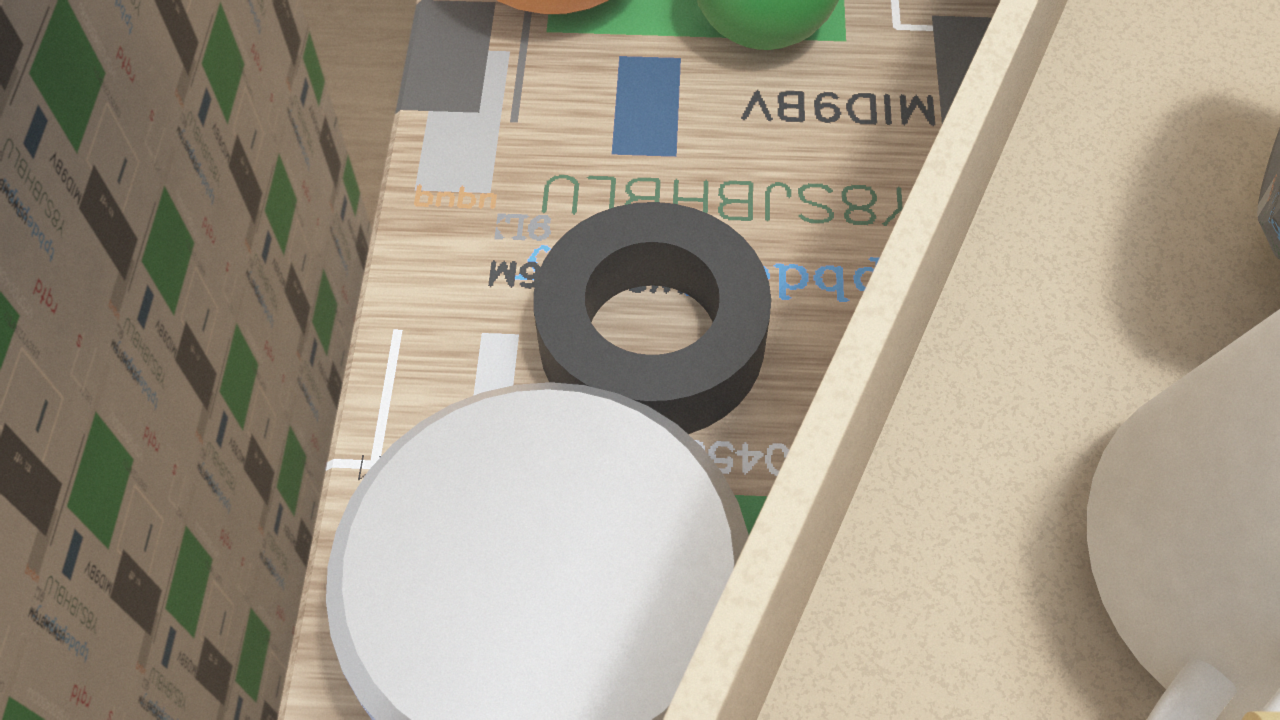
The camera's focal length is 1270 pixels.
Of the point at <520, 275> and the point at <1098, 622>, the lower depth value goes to the point at <1098, 622>.
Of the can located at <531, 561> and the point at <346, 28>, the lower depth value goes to the can located at <531, 561>.
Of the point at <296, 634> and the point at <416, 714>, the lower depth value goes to the point at <416, 714>.
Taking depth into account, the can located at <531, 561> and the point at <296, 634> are seven centimetres apart.
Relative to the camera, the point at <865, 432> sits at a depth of twenty-three centimetres.
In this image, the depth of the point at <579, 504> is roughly twenty-six centimetres.
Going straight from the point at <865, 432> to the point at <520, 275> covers thirteen centimetres.
